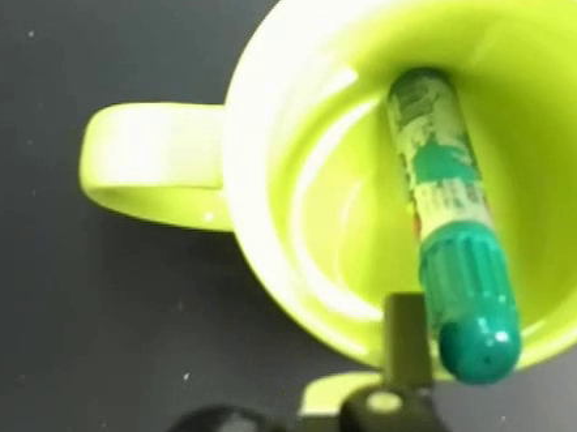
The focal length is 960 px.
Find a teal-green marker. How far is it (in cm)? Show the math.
Pixel: (456, 206)
Edge pixels: (416, 233), (492, 219)
Size in pixels = sqrt((492 - 416)**2 + (233 - 219)**2) = 77 px
Real size ~ 1.5 cm
Distance from the camera = focal length * real size / size in pixels = 960 * 1.5 / 77 = 18.7 cm
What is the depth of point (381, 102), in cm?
26.6
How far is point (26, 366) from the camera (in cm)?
26.7
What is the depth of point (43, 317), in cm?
26.9
